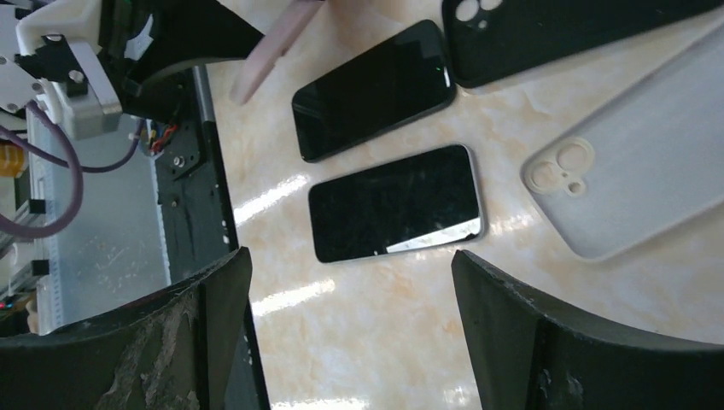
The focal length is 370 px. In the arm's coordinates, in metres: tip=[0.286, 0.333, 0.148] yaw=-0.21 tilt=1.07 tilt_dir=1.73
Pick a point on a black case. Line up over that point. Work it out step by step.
Black case: pixel (534, 32)
Going straight down, the gripper lands at: (457, 251)
Gap right in the picture ≈ 0.057 m
Gap up in the picture ≈ 0.141 m
Picture right, in the arm's axes = (cos(yaw), sin(yaw)) = (cos(-0.21), sin(-0.21)) = (0.978, -0.208)
Picture up, in the arm's axes = (-sin(yaw), cos(yaw)) = (0.208, 0.978)
Move = gap right * picture right + gap up * picture up = 0.057 * (0.978, -0.208) + 0.141 * (0.208, 0.978) = (0.085, 0.126) m
Target = tip + move = (0.286, 0.333) + (0.085, 0.126) = (0.371, 0.459) m
Length of the move = sqrt(0.085^2 + 0.126^2) = 0.152 m
Lined up before moving (within 0.02 m)? 0.152 >= 0.02, so no
